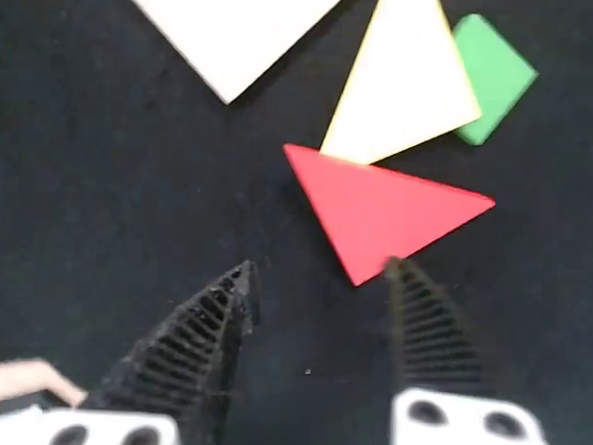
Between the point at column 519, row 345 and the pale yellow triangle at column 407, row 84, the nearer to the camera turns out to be the pale yellow triangle at column 407, row 84.
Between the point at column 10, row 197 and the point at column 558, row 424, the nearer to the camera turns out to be the point at column 10, row 197.
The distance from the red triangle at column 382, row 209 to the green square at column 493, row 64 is 7 cm.
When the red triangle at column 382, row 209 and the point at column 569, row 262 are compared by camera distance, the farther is the point at column 569, row 262.
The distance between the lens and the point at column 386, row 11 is 16 cm.
